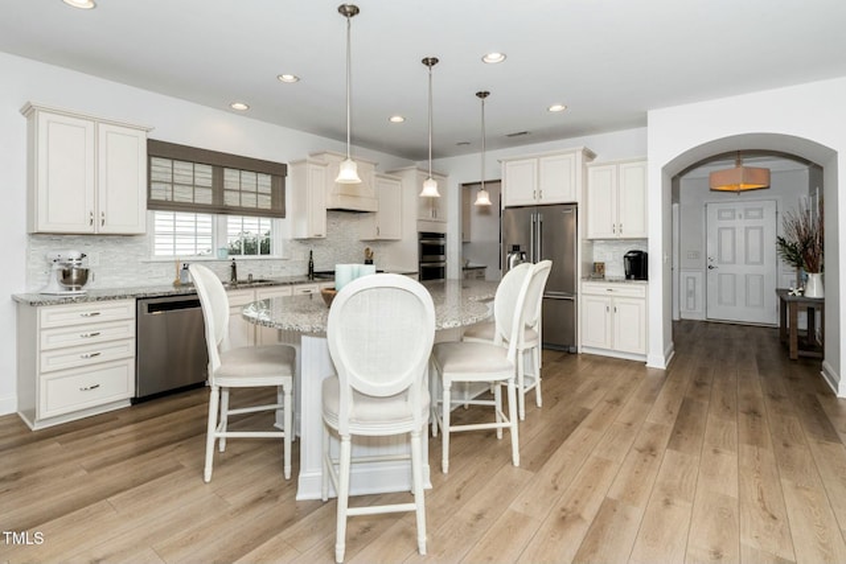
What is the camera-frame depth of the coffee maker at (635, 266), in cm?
494.1
